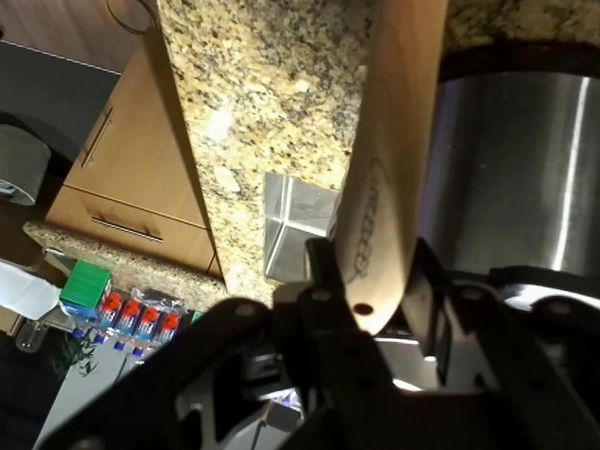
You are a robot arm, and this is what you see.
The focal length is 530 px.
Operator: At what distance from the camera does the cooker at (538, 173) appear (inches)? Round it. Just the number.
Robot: 12
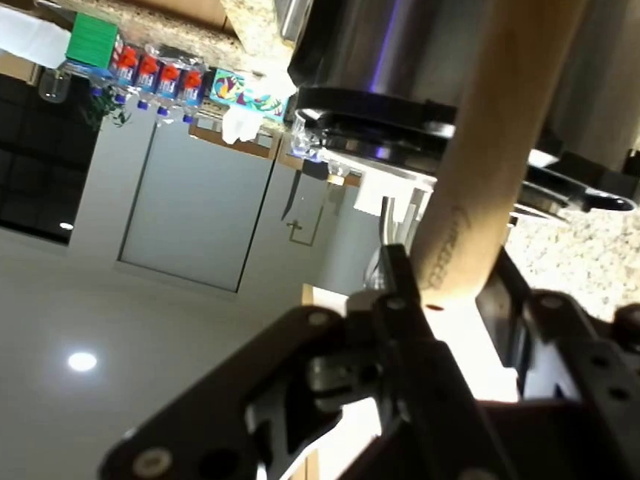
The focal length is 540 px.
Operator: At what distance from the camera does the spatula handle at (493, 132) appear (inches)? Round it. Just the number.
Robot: 5
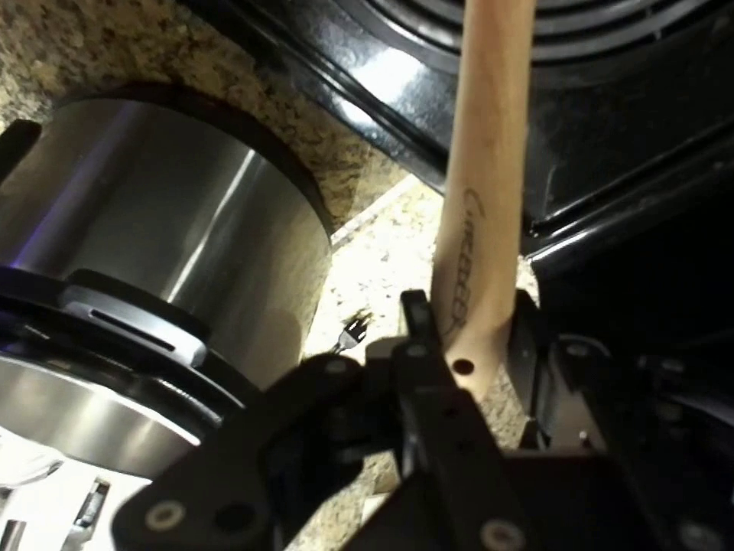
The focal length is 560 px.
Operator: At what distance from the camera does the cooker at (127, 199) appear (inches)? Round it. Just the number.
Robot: 12
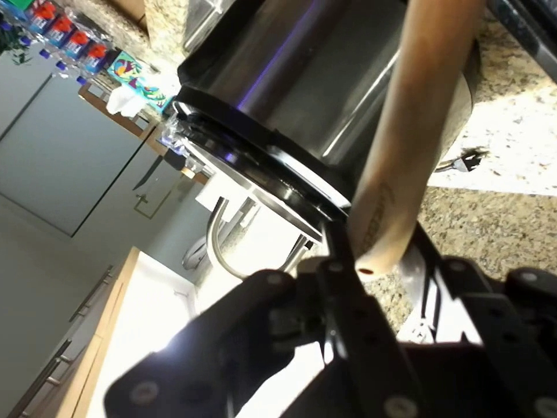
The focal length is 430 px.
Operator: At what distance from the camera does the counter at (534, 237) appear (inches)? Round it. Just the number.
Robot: 19
